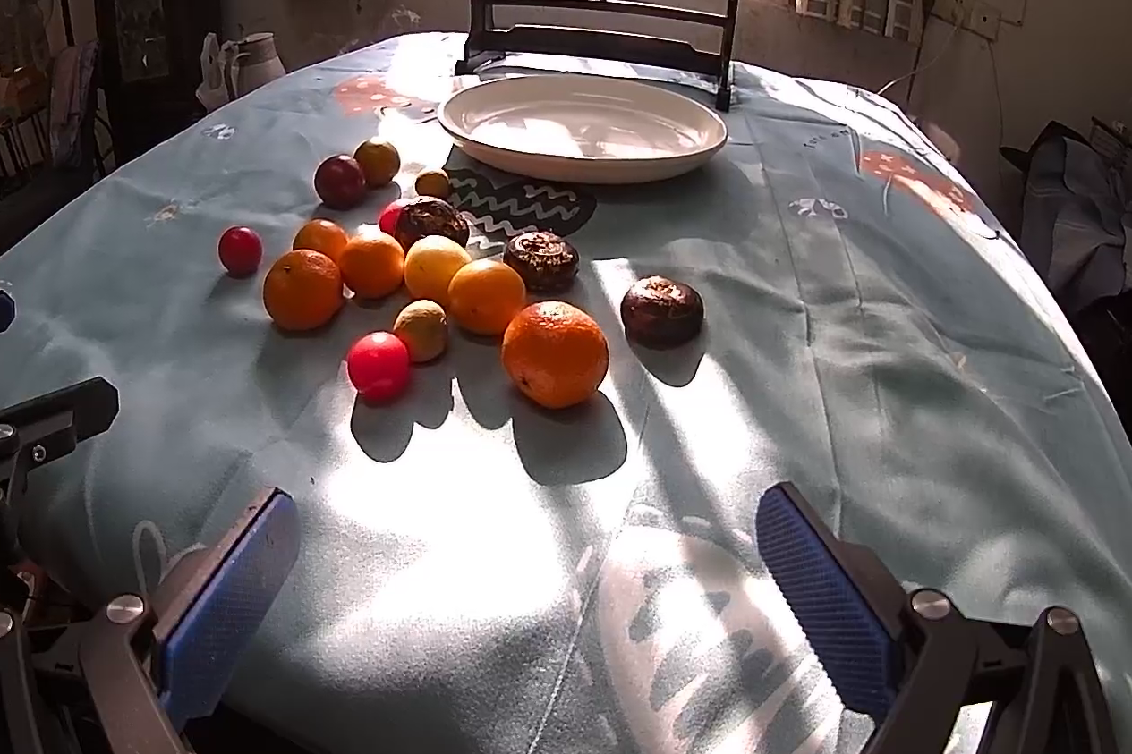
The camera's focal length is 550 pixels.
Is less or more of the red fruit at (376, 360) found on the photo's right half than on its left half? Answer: Less
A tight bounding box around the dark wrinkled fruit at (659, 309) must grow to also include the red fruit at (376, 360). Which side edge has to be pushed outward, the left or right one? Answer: Left
